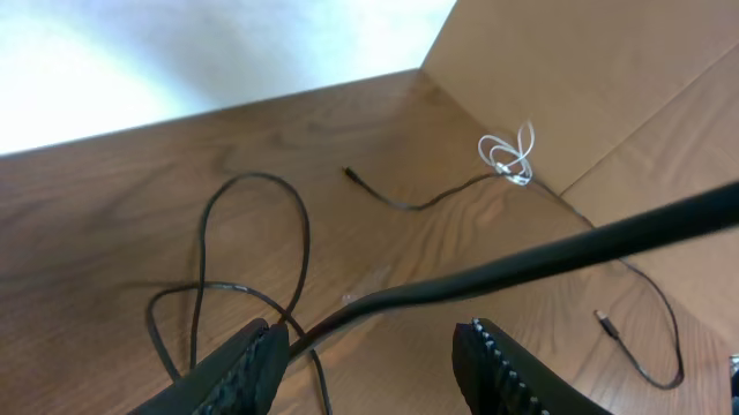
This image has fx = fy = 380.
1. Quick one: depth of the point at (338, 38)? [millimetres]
574 millimetres
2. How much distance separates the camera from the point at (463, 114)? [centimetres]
80.0 centimetres
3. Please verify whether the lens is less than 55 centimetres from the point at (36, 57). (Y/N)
Y
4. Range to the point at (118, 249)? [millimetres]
340 millimetres
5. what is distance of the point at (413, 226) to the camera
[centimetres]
52.2 centimetres
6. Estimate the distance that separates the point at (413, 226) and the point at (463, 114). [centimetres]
38.3 centimetres
